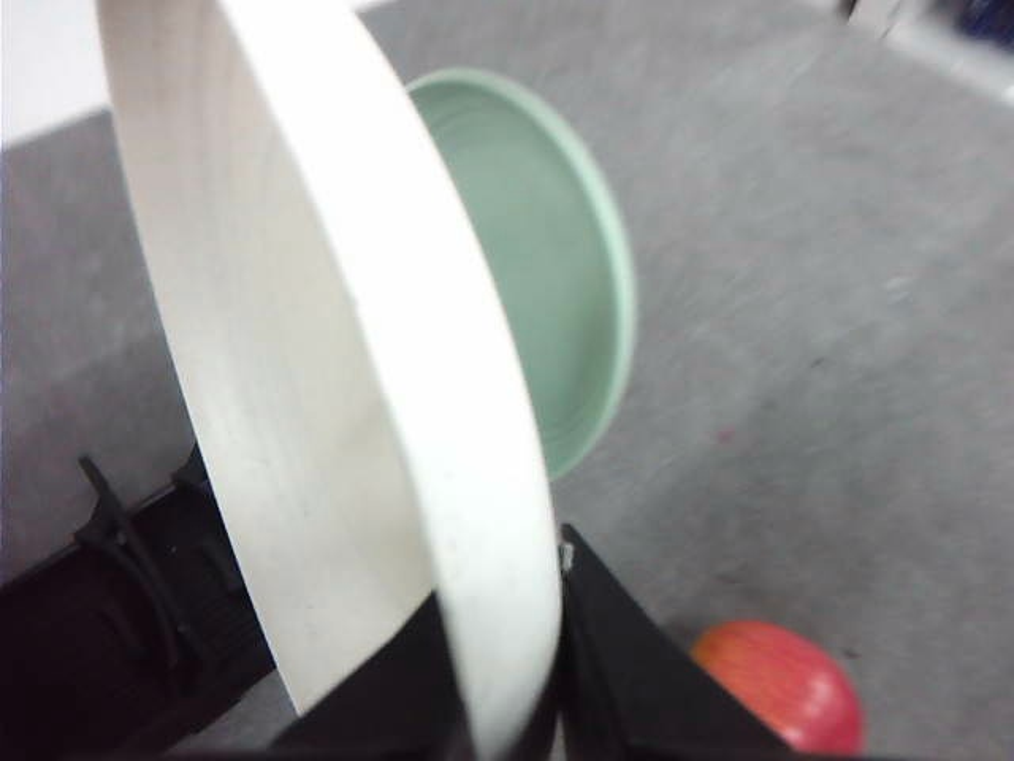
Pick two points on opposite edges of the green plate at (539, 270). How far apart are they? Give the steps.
Physical span ≈ 16.4 cm
Edges: (485, 72), (611, 417)
Span in the image = √((611 - 485)² + (417 - 72)²) = 367 px
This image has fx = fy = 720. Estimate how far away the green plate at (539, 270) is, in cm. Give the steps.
Distance = focal length · physical span / span in the image = 720 · 16.4 / 367 = 32.2 cm
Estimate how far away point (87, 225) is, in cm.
51.9
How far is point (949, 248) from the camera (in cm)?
55.4
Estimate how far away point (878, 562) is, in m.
0.399
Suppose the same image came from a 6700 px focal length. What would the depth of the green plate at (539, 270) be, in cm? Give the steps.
Distance = focal length · physical span / span in the image = 6700 · 16.4 / 367 = 299.4 cm
